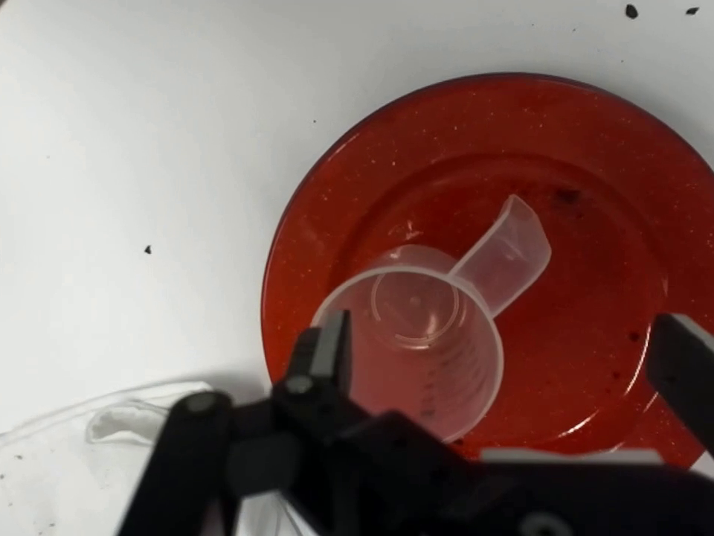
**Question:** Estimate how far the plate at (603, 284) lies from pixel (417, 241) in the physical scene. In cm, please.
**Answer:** 10.3 cm

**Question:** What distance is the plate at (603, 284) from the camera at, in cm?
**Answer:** 28.6 cm

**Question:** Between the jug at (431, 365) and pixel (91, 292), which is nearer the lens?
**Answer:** the jug at (431, 365)

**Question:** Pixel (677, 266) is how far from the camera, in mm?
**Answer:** 265 mm

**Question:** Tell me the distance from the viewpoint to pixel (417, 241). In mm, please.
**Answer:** 298 mm

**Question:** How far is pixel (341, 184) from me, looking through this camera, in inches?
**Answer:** 11.1 in

